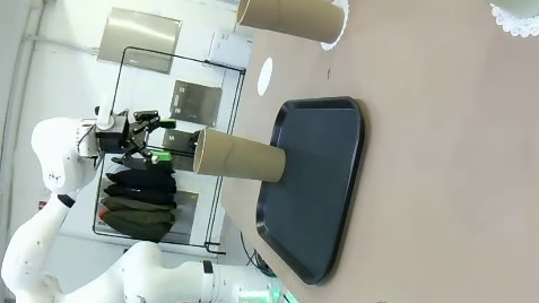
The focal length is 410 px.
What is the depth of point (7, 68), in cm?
336.0
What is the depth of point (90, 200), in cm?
427.3
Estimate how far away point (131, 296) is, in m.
0.963
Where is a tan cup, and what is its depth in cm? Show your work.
Location: (224, 154)
Edge pixels: (237, 178), (242, 138)
Size in the image = √((242 − 237)² + (178 − 138)²) = 40 px
Physical size ≈ 7.2 cm
Distance = focal length × physical size / size in the image = 410 × 7.2 / 40 = 73.8 cm
